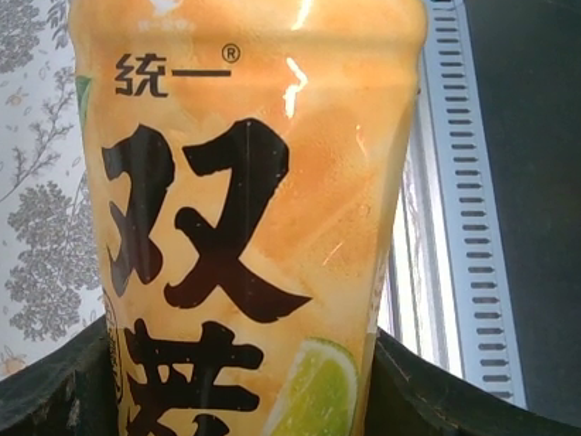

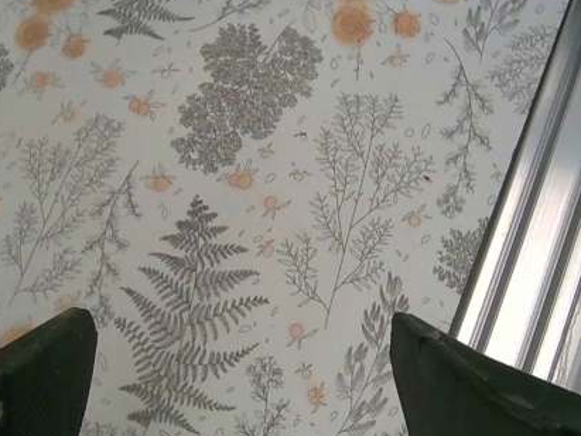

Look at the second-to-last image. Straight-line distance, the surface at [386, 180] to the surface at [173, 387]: 47 millimetres.
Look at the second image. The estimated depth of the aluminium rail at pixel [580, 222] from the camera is 375 millimetres.
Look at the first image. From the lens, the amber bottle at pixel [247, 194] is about 77 millimetres away.
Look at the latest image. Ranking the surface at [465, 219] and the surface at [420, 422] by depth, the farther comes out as the surface at [465, 219].
